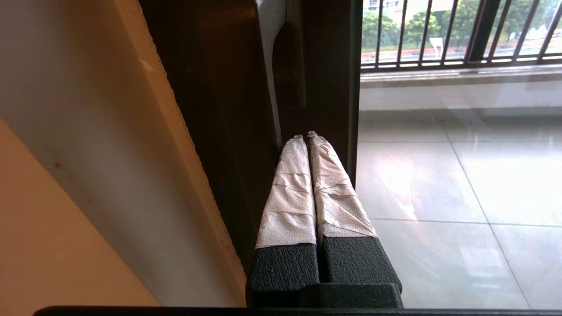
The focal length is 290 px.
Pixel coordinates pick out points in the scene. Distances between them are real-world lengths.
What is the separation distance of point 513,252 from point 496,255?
0.253 ft

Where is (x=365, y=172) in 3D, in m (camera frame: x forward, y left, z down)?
(1.574, -0.473, 0.046)

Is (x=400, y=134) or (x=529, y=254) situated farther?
(x=400, y=134)

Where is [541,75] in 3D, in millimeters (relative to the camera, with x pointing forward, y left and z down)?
(1635, -1527, -523)

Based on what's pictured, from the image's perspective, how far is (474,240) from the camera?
121.8 centimetres

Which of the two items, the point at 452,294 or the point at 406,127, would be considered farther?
the point at 406,127

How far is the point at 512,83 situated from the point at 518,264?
1137mm

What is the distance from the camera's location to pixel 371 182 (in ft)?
4.962

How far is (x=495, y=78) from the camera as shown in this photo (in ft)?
5.492

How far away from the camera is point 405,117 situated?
1.876 metres

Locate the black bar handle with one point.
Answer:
(288,66)

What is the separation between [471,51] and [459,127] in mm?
463

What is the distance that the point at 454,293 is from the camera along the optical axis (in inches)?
41.81

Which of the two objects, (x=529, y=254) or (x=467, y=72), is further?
(x=467, y=72)

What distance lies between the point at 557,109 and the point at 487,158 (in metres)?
0.642

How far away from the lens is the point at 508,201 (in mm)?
1354

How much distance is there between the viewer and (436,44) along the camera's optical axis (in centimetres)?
171.0

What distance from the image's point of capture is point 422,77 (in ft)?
5.724
